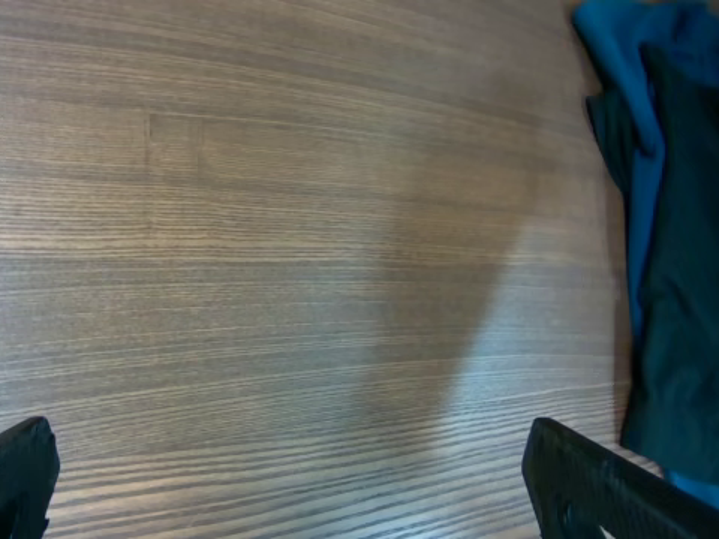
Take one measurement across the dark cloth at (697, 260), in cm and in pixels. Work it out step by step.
Real span ≈ 46.2 cm
Edges: (697, 84), (697, 479)
Span in pixels = 479 - 84 = 395 px
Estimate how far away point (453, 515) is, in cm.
37.4
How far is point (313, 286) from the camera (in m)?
0.36
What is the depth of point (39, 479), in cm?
8.9
